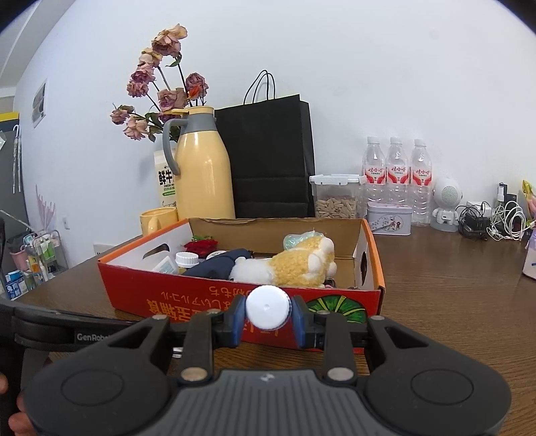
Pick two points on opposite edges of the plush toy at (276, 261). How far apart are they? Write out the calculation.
Real size ≈ 11.8 cm
Endpoints: (235, 261), (334, 261)
Size in the image = 334 − 235 = 99 px
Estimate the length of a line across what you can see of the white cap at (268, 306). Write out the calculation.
Real size ≈ 2.5 cm
Endpoints: (268, 285), (268, 330)
Size in the image = 330 − 285 = 45 px
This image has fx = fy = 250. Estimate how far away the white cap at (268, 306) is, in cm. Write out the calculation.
Distance from the camera = focal length × real size ÷ size in the image = 250 × 2.5 ÷ 45 = 13.9 cm
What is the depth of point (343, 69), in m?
0.544
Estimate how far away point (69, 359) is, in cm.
4.8
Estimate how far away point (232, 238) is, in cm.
45.8
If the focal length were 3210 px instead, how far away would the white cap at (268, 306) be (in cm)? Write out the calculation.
Distance from the camera = focal length × real size ÷ size in the image = 3210 × 2.5 ÷ 45 = 178.3 cm
